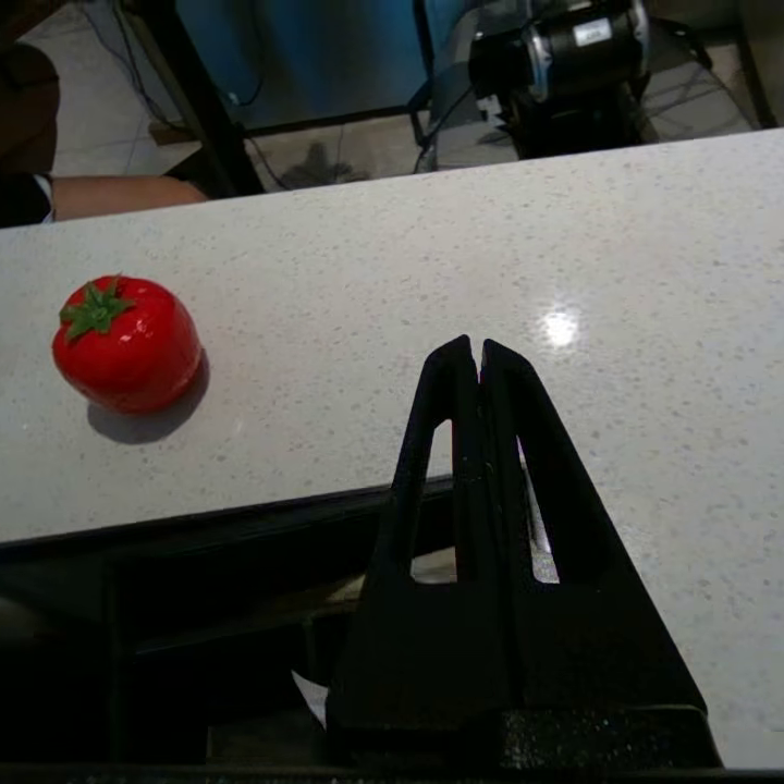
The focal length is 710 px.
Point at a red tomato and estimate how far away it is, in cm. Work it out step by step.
Location: (126, 350)
Edge pixels: (61, 311), (193, 377)
Apparent span = √((193 − 61)² + (377 − 311)²) = 148 px
Physical span ≈ 7.8 cm
Distance from the camera = focal length × physical span / apparent span = 710 × 7.8 / 148 = 37.4 cm
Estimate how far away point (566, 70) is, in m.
1.09
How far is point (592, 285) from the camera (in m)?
0.41
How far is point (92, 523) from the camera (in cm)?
39.6
